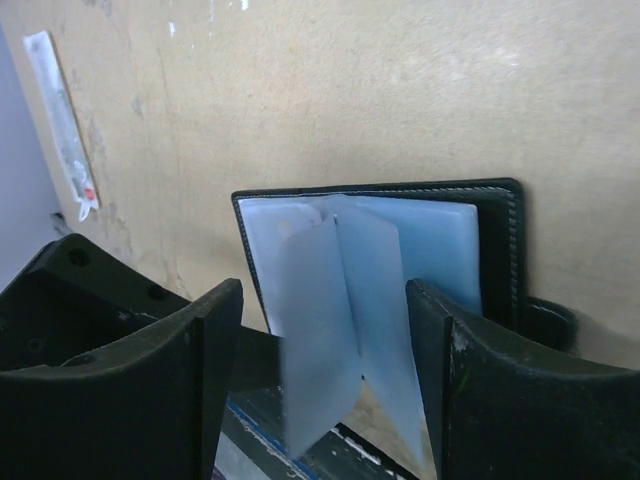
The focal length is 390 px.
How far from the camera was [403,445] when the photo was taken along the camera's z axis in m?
0.208

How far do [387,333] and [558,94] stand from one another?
0.105 m

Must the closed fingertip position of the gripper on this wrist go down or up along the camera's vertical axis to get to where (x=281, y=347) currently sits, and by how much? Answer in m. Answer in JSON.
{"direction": "down", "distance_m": 0.026}

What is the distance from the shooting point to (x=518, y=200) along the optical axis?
0.123 m

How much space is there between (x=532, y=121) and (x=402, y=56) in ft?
0.164

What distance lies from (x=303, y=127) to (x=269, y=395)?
0.660ft

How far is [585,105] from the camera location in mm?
106

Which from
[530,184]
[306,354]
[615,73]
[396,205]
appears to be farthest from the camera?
[306,354]

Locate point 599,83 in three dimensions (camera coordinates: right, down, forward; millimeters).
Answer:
(72, -43, 102)

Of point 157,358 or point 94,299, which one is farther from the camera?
point 94,299

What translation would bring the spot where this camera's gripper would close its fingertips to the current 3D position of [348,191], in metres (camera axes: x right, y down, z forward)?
(0.011, -0.040, 0.024)

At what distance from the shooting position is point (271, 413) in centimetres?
29.7

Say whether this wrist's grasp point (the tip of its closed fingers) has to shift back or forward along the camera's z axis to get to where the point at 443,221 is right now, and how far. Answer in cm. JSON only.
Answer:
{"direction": "back", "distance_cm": 2.1}

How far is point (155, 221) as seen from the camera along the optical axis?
0.339m

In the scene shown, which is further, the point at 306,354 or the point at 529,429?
the point at 306,354

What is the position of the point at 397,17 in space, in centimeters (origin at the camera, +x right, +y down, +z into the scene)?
(2.4, -7.8, 13.4)

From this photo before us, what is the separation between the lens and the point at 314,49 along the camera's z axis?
0.532 feet

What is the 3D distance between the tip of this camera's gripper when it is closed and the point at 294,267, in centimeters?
1.8

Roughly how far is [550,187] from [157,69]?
0.798 ft

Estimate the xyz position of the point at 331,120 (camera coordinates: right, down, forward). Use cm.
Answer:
(0.2, -5.4, 16.8)

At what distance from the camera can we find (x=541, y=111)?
0.372 ft

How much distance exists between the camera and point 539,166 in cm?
11.9

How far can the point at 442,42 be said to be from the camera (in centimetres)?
12.6

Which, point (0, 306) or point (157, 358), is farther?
point (0, 306)

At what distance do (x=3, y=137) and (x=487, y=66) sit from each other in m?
0.641

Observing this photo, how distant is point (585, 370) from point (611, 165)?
7.0cm

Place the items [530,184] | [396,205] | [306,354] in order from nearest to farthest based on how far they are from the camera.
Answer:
[530,184] < [396,205] < [306,354]
